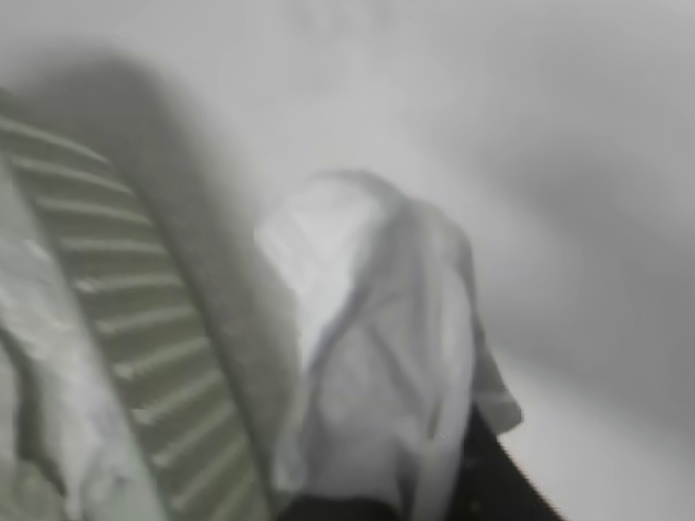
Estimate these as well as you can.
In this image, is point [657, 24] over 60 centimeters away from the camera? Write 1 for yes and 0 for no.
0

